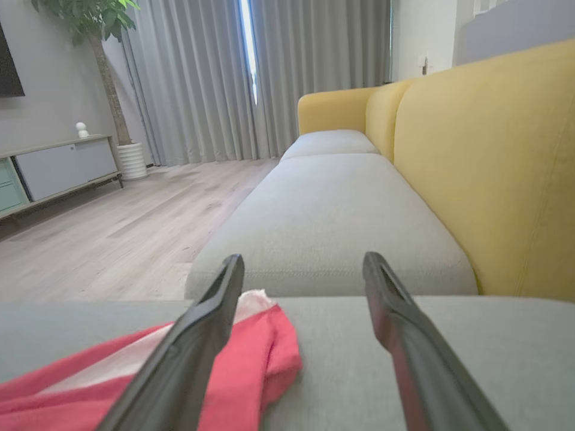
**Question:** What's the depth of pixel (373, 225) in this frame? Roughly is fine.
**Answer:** 62 centimeters

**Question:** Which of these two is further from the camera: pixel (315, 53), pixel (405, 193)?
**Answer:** pixel (315, 53)

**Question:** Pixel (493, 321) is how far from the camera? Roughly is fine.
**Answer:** 32 centimeters

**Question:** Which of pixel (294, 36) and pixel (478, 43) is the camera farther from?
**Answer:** pixel (294, 36)

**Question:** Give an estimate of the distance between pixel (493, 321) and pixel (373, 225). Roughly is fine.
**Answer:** 32 centimeters

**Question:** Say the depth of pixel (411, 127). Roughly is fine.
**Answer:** 109 centimeters

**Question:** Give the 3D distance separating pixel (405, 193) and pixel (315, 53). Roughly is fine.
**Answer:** 289 centimeters

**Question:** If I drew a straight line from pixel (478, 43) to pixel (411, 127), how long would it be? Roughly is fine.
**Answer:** 53 centimeters

